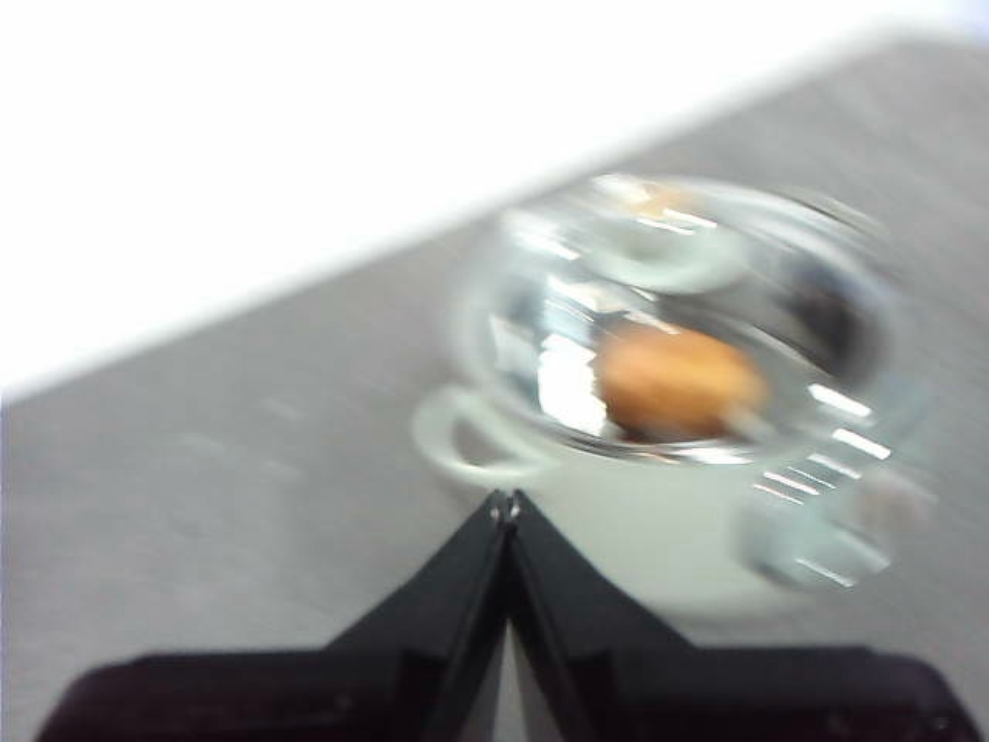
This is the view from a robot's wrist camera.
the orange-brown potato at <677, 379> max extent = 98 mm.
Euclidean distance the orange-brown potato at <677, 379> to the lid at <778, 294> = 105 mm.
